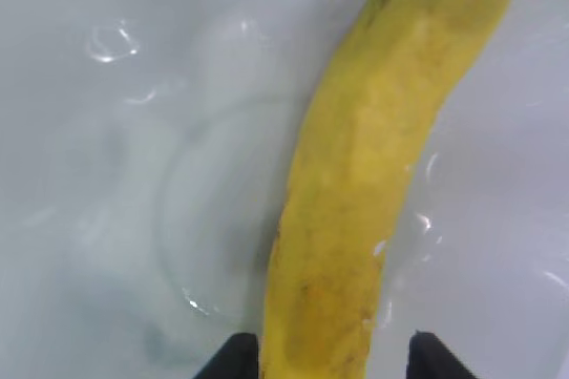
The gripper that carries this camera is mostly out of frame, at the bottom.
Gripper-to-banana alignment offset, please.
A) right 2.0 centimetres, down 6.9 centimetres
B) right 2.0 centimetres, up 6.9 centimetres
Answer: B
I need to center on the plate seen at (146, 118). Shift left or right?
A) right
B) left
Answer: B
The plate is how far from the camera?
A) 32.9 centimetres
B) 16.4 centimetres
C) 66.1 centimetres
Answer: B
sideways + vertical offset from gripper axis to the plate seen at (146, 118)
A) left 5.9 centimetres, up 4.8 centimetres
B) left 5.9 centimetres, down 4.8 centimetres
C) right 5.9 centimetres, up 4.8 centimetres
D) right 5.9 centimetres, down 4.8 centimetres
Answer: A
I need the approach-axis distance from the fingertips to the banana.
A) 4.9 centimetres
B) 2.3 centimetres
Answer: A
